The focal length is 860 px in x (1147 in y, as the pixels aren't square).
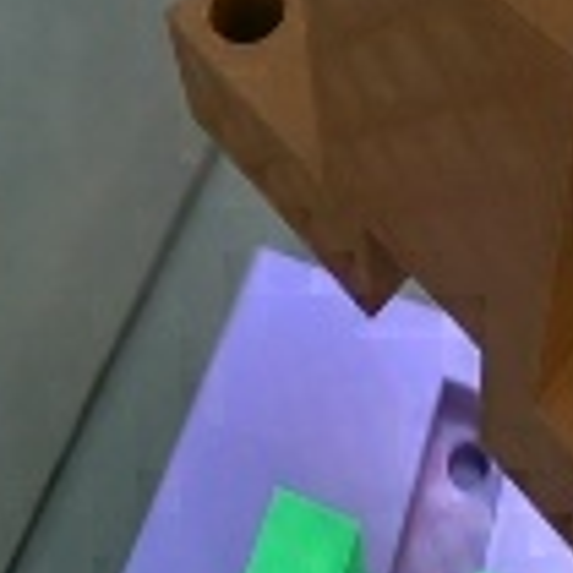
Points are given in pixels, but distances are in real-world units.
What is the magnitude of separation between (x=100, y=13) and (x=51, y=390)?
15.2 cm

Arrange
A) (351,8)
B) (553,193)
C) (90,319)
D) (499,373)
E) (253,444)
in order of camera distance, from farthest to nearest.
(90,319), (253,444), (499,373), (351,8), (553,193)

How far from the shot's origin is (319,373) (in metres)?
0.376

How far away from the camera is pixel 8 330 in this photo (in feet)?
1.393

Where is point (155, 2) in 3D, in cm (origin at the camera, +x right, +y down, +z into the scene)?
(-7.3, -12.1, 49.4)

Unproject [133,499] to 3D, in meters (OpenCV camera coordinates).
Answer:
(-0.070, 0.075, 0.425)

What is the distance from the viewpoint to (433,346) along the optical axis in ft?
1.222

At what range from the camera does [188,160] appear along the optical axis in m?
0.496

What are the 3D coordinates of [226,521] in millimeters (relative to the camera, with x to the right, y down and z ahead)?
(-22, 70, 353)

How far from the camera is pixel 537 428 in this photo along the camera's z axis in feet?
0.585

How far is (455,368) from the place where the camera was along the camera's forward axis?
366 millimetres

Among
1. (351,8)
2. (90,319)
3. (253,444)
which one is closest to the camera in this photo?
(351,8)

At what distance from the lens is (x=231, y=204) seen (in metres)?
0.495

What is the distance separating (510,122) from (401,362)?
9.63 inches

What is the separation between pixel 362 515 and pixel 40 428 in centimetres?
16.8

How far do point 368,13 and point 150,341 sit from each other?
1.076ft

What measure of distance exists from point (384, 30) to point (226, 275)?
12.98 inches

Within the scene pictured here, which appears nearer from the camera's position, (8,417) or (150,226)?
(8,417)

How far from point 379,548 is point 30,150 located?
0.229 metres

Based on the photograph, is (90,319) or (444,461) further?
(90,319)

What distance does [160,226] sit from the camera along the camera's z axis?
18.91 inches

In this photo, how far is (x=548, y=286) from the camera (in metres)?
0.147

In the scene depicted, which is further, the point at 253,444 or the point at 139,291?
the point at 139,291
